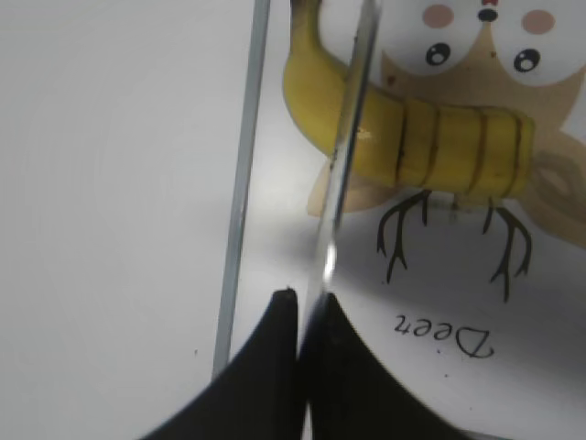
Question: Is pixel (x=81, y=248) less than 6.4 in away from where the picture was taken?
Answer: no

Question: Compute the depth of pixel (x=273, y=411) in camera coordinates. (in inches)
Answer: approximately 2.7 in

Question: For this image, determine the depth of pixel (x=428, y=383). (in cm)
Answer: approximately 22.1 cm

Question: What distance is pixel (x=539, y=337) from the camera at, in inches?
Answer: approximately 8.3 in

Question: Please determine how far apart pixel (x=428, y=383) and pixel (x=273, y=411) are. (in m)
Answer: approximately 0.177 m

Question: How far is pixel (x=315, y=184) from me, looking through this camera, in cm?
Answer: approximately 22.9 cm

